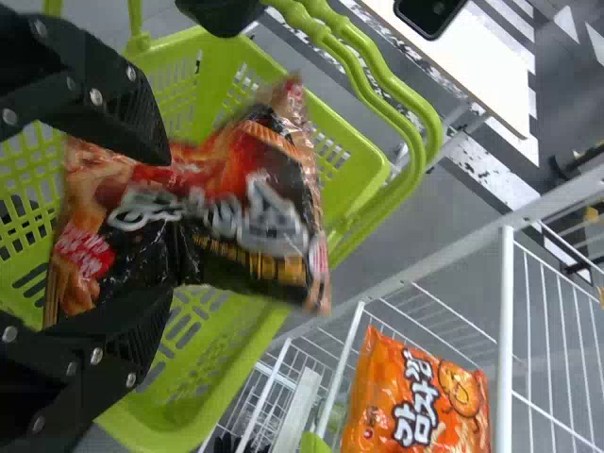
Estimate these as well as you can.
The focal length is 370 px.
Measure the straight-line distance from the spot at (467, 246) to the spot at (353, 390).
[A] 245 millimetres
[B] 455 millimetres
A
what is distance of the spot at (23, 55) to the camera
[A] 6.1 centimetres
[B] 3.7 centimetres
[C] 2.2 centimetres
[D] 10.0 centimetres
D
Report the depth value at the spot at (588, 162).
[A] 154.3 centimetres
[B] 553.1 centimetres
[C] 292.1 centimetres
C
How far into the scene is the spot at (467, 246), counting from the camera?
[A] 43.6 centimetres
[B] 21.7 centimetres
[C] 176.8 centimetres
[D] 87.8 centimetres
A
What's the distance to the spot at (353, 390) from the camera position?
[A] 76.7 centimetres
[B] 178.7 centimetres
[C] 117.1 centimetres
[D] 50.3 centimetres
D
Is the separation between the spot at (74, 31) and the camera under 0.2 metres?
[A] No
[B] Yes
B
